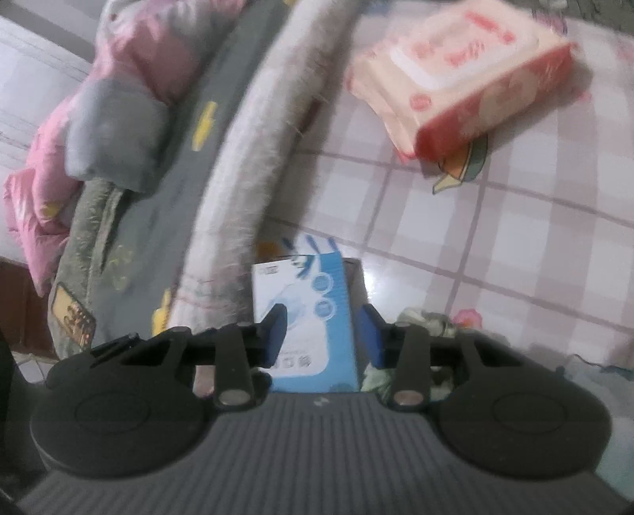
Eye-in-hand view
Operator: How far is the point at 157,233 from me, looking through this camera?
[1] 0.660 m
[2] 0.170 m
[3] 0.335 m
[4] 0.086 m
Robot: 3
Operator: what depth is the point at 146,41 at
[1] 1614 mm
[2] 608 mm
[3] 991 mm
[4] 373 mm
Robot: 4
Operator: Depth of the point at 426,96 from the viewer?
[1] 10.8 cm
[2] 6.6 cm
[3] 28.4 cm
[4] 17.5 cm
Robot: 4
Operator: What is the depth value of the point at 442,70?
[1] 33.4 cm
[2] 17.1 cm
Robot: 2
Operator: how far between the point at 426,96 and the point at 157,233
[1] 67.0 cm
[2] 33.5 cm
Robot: 2
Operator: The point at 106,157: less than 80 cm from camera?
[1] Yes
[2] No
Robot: 1
